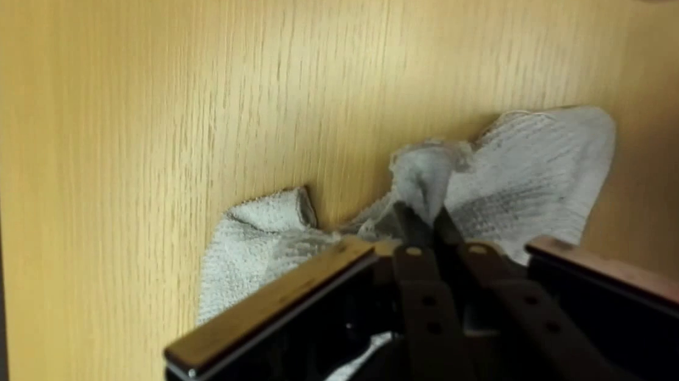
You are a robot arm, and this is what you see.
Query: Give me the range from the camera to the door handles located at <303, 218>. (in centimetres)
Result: This photo doesn't show any door handles.
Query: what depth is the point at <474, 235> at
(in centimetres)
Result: 25.4cm.
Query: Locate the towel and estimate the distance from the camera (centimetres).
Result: <523, 168>, 26.0cm
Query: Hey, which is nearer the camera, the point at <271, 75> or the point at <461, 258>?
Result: The point at <461, 258>.
